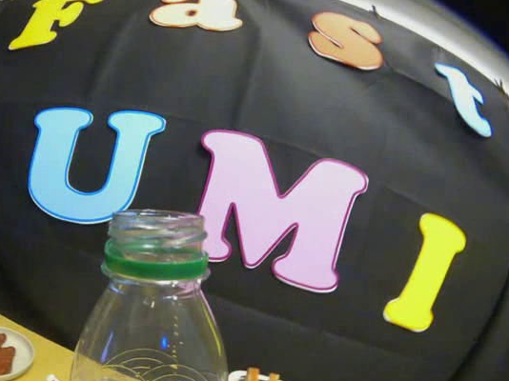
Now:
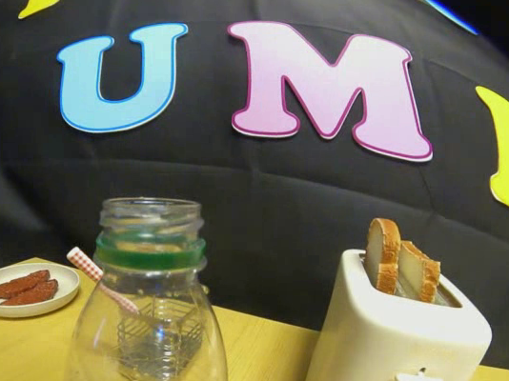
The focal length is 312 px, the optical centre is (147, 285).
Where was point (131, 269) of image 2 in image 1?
moved
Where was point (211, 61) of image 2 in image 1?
[175, 170]
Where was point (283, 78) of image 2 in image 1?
[231, 205]
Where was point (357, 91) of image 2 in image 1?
[292, 226]
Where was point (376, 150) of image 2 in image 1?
[287, 281]
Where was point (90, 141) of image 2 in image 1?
[48, 221]
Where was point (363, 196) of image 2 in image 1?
[265, 316]
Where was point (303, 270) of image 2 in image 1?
hidden
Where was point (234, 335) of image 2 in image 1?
out of view
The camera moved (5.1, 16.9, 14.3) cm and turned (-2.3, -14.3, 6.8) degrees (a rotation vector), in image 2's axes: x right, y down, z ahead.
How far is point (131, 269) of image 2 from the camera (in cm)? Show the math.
Same point in image 1: it moved, so can't triangulate
Depth ≈ 9.2 cm
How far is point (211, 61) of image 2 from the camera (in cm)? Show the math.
Same point in image 1: (175, 170)
Lens distortion: too large to triangulate
Depth ≈ 41.5 cm
